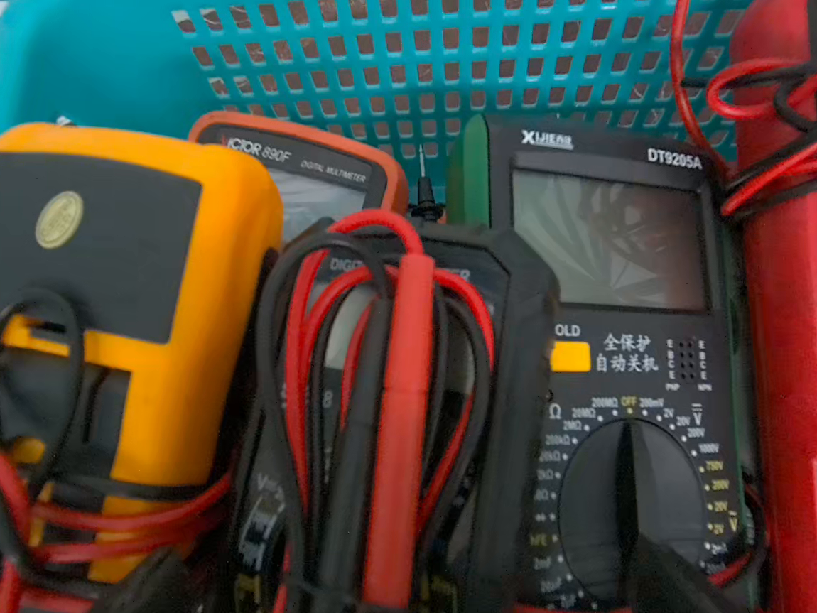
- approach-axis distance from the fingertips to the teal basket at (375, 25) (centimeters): 12.9
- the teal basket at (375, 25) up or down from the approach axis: up
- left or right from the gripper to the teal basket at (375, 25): left
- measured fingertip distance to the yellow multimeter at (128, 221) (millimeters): 89
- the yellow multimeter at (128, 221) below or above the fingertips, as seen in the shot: above
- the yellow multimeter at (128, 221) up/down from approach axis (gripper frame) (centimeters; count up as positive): 5.5
